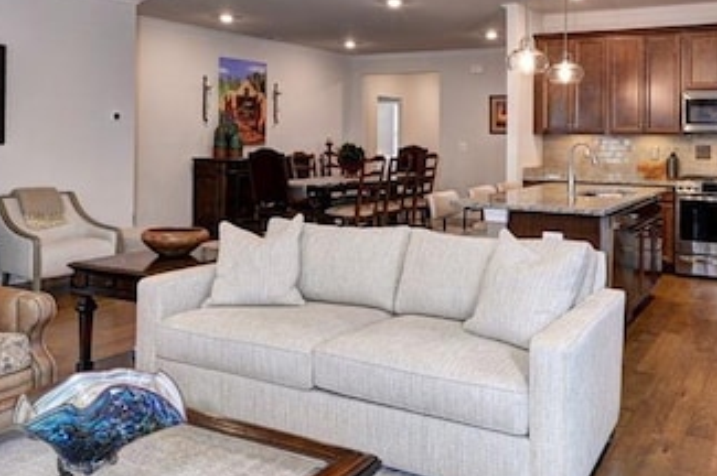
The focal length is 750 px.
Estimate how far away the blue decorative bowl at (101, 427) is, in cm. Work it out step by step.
Endpoints: (43, 443), (166, 375)
Actual span ~ 32.3 cm
Apparent span = sqrt((166 - 43)**2 + (443 - 375)**2) = 141 px
Distance from the camera = focal length * actual span / apparent span = 750 * 32.3 / 141 = 171.8 cm
